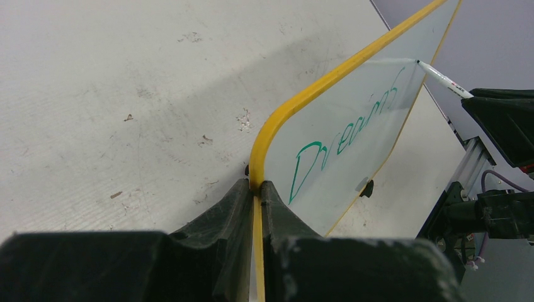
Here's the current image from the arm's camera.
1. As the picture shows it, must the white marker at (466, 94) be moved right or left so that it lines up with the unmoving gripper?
left
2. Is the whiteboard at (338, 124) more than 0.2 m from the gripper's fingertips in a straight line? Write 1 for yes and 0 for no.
0
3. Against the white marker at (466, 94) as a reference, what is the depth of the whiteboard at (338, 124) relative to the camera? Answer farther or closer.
closer
